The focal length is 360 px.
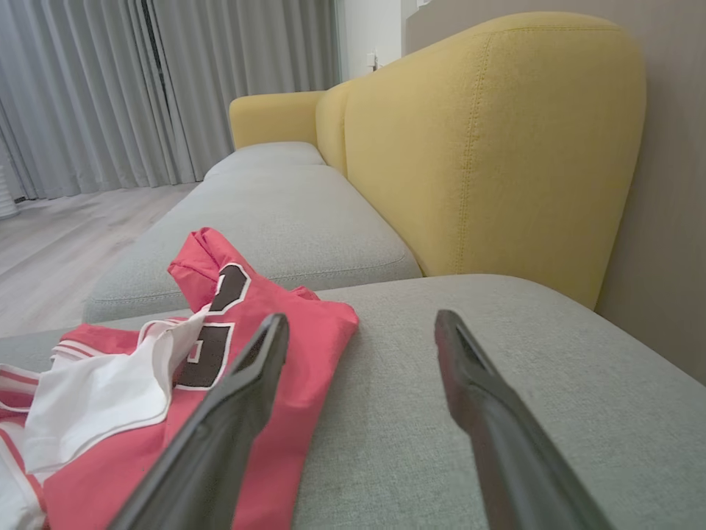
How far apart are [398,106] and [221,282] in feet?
2.10

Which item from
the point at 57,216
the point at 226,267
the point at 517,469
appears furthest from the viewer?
the point at 57,216

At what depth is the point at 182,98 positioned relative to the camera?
322.3 centimetres

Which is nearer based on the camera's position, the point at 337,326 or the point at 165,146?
the point at 337,326

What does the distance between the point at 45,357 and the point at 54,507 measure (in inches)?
8.41

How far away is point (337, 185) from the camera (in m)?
1.06

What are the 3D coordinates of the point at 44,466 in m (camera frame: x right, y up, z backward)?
(-0.173, -0.112, -0.190)

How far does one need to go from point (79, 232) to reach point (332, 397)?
248.0 centimetres

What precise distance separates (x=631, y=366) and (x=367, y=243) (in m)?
0.43

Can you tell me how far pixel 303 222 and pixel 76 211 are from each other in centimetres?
276.4

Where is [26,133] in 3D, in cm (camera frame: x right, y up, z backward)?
(-275.5, 111.0, -306.4)

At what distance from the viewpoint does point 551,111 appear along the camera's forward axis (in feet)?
1.63

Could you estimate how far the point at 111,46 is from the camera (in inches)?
117.41

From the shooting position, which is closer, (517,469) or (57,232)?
(517,469)

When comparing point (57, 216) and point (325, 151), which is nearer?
point (325, 151)

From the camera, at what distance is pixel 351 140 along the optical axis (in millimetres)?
1388

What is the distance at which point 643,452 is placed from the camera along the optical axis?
20.5 cm

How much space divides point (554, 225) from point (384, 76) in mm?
610

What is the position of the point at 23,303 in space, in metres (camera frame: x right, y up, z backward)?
(-1.214, -0.141, -1.301)

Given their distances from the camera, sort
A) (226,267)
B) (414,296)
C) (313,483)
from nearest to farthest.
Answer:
(313,483) → (226,267) → (414,296)

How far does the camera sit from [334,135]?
169.3 centimetres

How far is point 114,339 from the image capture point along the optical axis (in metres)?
0.28

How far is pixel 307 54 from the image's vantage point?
10.739 ft
